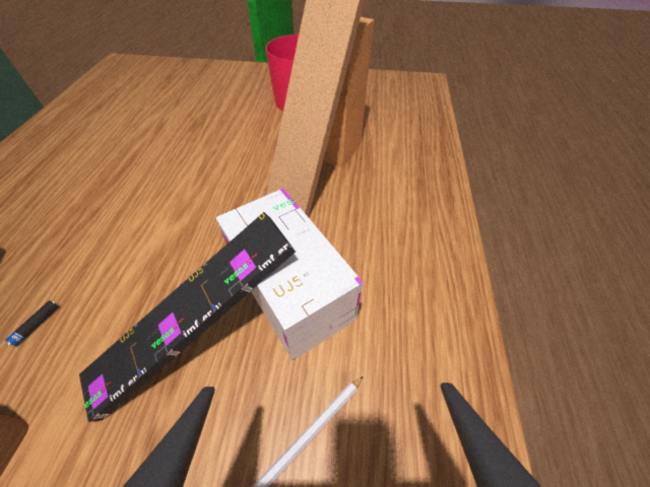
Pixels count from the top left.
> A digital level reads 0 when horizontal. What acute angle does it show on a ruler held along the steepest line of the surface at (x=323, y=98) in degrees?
Around 57 deg.
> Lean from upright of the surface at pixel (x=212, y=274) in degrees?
Around 65 deg.
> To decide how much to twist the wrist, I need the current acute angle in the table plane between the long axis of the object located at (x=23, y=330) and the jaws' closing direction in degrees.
Around 64 deg.
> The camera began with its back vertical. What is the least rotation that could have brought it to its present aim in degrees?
Around 53 deg.
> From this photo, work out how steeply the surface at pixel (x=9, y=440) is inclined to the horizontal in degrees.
Around 90 deg.
